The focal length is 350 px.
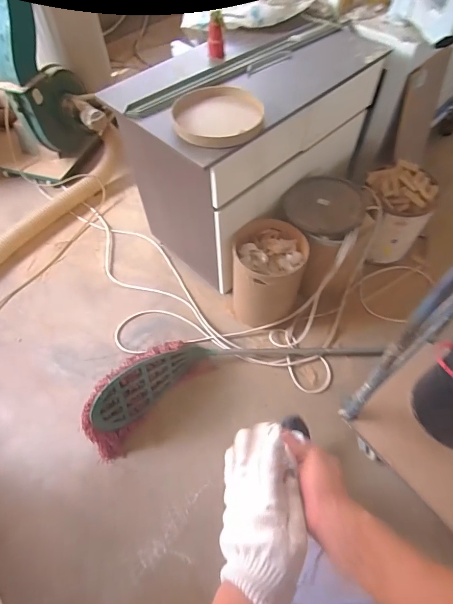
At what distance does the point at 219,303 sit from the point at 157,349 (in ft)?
1.414

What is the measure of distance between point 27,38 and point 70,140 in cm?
52.0

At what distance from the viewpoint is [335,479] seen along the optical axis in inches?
15.54

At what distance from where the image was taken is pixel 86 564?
1164mm

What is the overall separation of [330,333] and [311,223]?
19.99 inches

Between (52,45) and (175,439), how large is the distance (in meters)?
2.090

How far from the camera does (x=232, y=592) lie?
35.2 cm

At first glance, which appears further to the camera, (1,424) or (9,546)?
(1,424)

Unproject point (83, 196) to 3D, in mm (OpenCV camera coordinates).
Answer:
(-850, -629, 2078)

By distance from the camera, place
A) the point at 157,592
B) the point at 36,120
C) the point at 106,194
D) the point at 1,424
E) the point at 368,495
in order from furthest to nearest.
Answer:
the point at 106,194 → the point at 36,120 → the point at 1,424 → the point at 368,495 → the point at 157,592

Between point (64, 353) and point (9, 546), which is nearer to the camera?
point (9, 546)

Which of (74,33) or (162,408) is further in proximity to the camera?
(74,33)

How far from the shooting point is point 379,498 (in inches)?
48.87

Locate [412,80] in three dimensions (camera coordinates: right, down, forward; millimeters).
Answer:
(764, -906, 1433)

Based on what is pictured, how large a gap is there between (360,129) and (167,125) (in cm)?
91.3

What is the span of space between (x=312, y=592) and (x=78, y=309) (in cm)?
145.9

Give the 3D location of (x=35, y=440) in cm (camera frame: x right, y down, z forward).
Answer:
(-77.2, 56.1, 141.7)

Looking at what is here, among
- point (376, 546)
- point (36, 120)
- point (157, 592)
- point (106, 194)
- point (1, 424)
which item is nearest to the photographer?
point (376, 546)

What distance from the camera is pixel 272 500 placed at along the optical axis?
38.6 centimetres

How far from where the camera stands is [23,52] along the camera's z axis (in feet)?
5.264

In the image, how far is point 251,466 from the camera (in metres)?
0.422

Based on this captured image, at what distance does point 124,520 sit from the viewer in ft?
4.017

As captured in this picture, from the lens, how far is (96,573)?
115.2 centimetres
